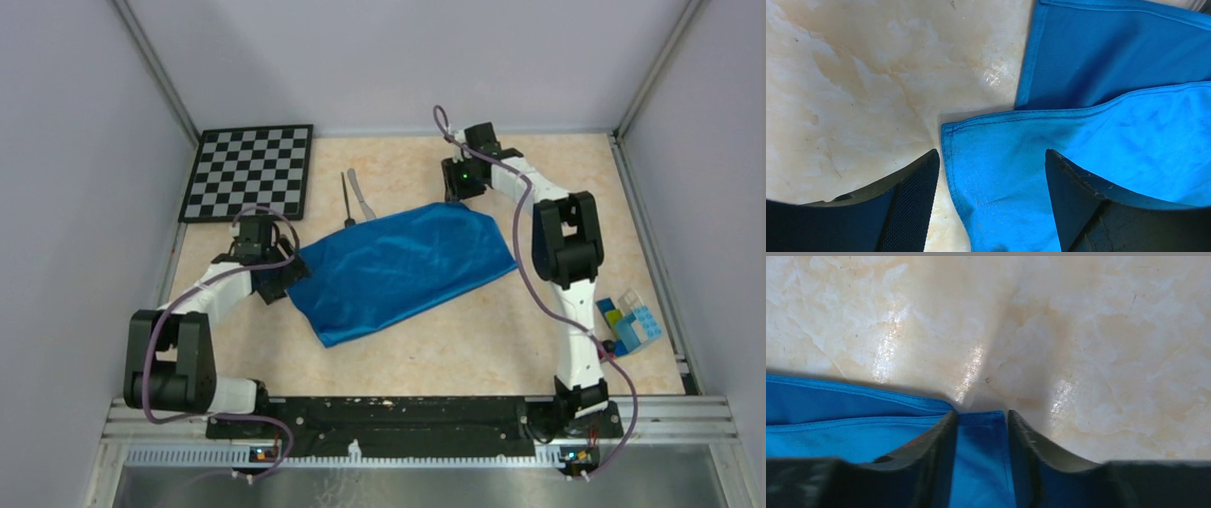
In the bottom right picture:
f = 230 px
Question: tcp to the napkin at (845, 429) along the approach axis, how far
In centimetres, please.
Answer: Approximately 0.6 centimetres

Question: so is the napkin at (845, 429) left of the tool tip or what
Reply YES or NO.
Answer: YES

